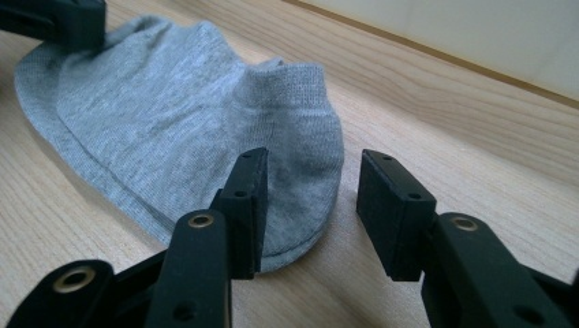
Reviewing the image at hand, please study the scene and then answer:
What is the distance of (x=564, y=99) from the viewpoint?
123mm

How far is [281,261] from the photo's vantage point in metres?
0.096

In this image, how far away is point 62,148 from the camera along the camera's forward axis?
0.125 metres

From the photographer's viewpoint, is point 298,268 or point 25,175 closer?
point 298,268

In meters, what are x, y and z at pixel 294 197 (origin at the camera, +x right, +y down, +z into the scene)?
(0.002, 0.011, 0.097)

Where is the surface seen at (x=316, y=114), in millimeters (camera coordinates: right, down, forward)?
(8, -15, 90)

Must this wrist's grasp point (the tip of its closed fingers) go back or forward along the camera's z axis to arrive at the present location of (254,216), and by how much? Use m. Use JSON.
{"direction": "back", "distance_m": 0.043}

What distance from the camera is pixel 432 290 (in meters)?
0.064

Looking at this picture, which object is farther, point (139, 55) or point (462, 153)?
point (139, 55)

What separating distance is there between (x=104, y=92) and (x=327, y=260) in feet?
0.406

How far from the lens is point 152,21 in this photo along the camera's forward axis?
161mm

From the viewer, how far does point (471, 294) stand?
48 millimetres

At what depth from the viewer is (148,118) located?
12.4 centimetres

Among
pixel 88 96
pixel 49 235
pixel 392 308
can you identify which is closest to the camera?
pixel 392 308

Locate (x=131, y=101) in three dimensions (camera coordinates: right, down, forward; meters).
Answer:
(-0.070, -0.027, 0.131)

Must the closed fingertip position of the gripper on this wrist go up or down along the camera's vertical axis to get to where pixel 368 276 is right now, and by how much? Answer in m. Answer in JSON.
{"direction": "down", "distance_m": 0.030}

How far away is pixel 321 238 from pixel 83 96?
0.126m

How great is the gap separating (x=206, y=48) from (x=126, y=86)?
0.041 metres

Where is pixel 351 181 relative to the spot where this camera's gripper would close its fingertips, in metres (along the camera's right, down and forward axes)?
(0.015, 0.000, 0.003)

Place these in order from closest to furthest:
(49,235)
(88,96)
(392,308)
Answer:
(392,308), (49,235), (88,96)

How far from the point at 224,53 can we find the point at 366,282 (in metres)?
0.116

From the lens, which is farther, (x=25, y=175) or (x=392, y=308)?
(x=25, y=175)

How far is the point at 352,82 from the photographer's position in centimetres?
14.1

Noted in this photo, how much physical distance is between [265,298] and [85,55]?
0.488 ft

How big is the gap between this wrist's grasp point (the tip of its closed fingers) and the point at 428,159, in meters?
0.047

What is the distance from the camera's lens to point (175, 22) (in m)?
0.178
